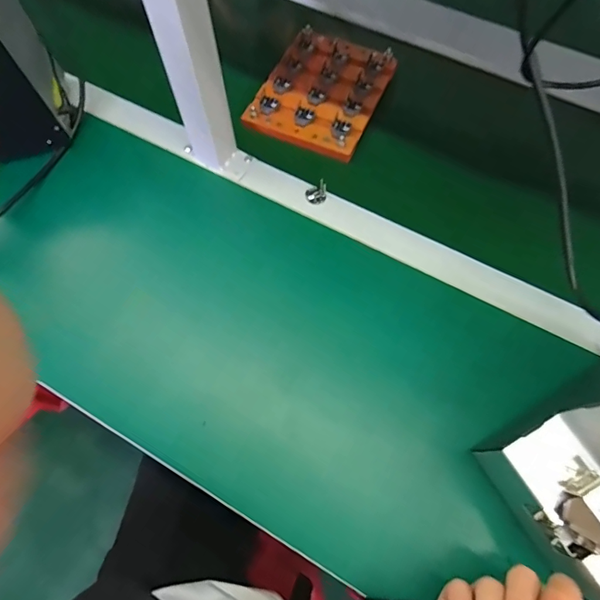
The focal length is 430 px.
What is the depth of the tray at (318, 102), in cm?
56.0
